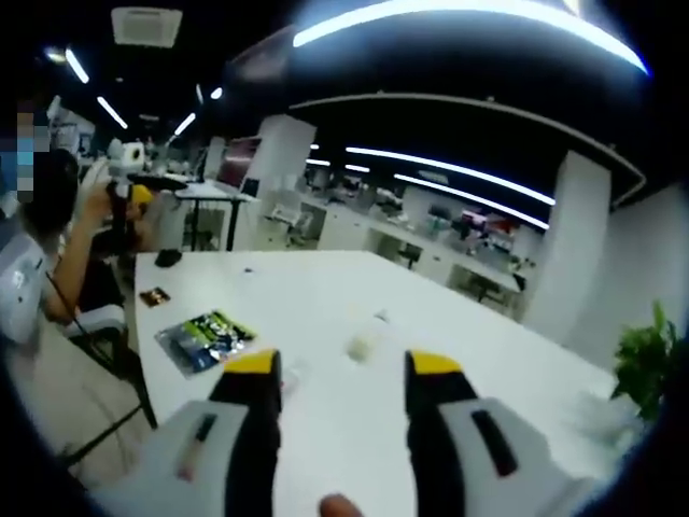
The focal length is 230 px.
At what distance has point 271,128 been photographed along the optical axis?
3.322 m

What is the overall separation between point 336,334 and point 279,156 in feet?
12.227

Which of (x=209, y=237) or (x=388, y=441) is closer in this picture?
(x=388, y=441)

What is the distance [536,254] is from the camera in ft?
9.866

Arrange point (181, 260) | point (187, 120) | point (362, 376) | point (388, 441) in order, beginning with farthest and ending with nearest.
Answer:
point (187, 120) → point (181, 260) → point (362, 376) → point (388, 441)

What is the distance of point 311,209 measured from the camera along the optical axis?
12.337 ft

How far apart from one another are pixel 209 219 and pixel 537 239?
4.981m

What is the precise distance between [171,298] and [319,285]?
1.499 ft

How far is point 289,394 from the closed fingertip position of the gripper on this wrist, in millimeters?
249

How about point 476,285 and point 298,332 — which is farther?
point 476,285

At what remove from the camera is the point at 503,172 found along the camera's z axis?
2.657 meters

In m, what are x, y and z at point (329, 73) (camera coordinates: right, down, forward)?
(-0.187, -2.306, 2.062)

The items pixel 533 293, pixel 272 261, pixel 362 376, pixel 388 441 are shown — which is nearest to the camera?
pixel 388 441

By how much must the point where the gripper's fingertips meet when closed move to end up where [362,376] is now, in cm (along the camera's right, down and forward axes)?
(2.2, 16.5, 27.7)

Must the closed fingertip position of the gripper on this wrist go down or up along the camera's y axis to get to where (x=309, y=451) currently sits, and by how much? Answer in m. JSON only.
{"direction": "down", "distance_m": 0.180}

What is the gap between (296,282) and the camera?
711 millimetres

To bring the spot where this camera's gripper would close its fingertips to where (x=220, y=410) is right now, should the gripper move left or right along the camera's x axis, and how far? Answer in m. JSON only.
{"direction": "left", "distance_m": 0.052}

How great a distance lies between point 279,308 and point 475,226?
155.76 inches

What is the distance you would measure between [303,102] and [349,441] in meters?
3.829

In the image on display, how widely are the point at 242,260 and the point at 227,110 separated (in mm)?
4008

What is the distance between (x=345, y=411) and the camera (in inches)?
11.91

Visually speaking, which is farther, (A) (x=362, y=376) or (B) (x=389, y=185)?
(B) (x=389, y=185)

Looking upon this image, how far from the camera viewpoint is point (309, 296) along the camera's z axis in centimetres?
64.9

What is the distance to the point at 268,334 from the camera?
0.433 m

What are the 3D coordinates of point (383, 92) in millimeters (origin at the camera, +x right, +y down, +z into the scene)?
(467, -2081, 2174)

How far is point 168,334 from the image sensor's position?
292mm

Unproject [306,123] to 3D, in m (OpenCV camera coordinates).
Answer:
(-0.710, -2.542, 3.544)
